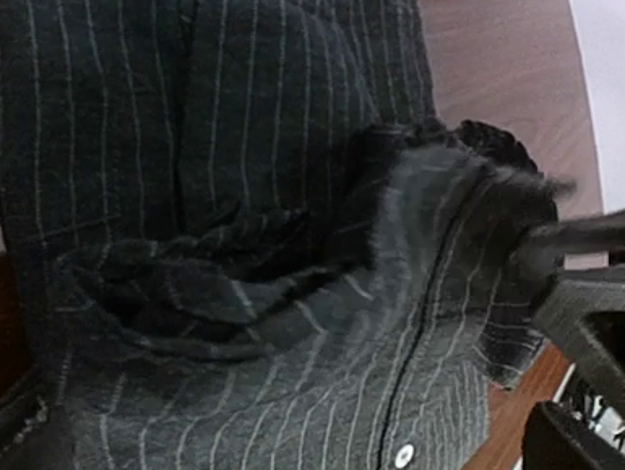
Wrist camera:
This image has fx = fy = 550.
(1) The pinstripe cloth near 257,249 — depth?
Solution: Around 7.2 inches
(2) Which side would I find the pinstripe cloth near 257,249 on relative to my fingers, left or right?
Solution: Left
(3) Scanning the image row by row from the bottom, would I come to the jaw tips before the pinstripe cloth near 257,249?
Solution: Yes
